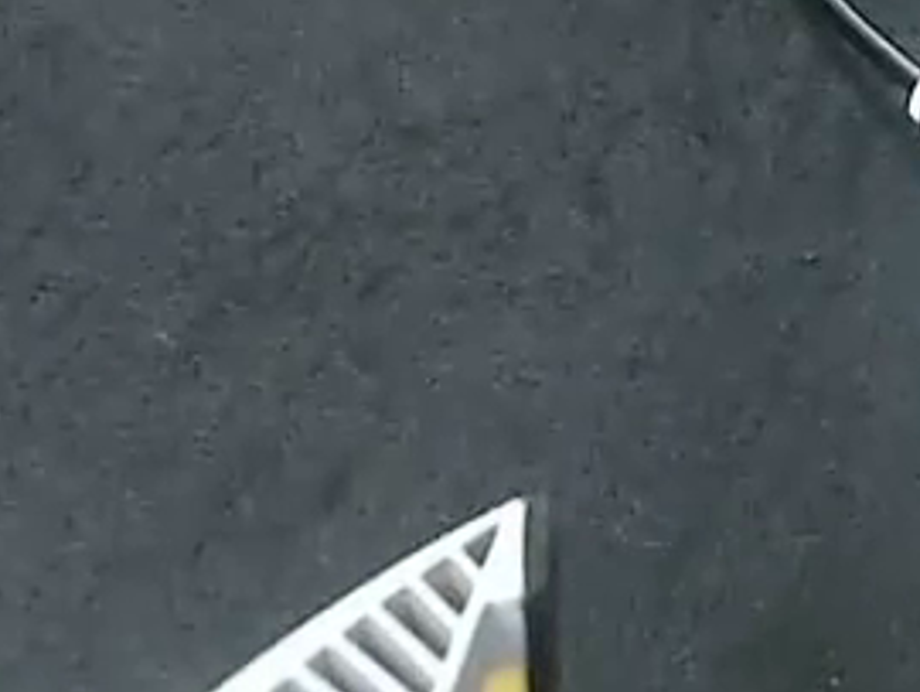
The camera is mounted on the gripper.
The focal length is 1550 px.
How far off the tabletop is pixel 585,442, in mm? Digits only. 0
